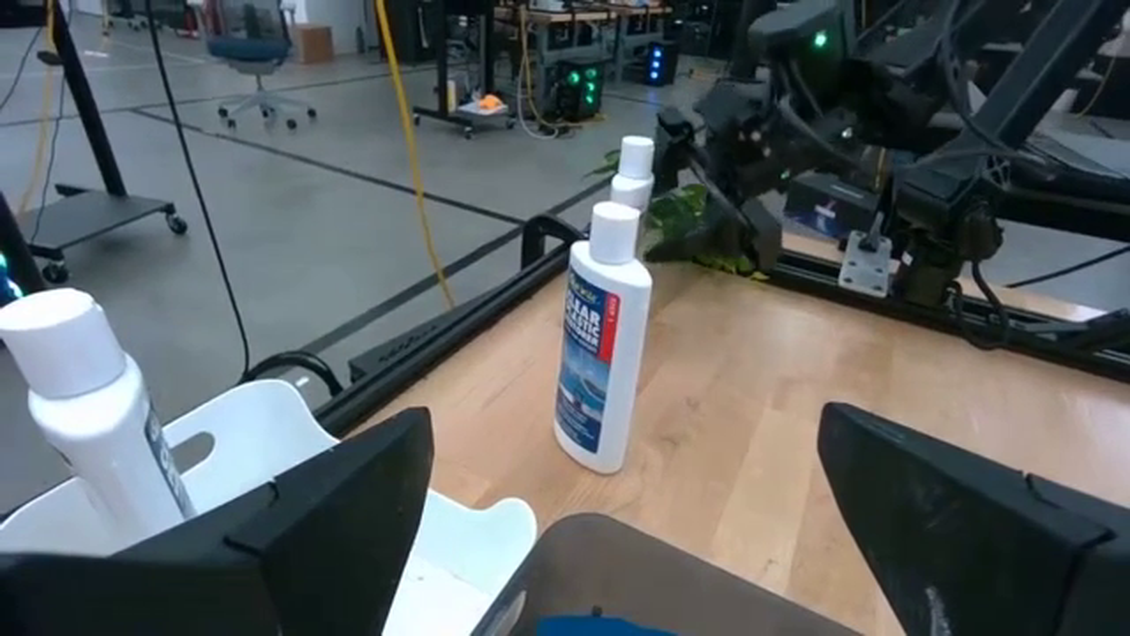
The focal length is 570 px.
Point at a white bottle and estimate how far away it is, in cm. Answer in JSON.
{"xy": [610, 280], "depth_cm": 32.4}
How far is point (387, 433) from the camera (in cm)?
9.1
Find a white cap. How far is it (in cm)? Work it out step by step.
Location: (57, 333)
Edge pixels: (37, 294), (86, 392)
Apparent size = √((86 − 37)² + (392 − 294)²) = 110 px
Physical size ≈ 3.7 cm
Distance from the camera = focal length × physical size ÷ apparent size = 570 × 3.7 ÷ 110 = 19.2 cm
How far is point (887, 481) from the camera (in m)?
0.09
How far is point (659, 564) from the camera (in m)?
0.26
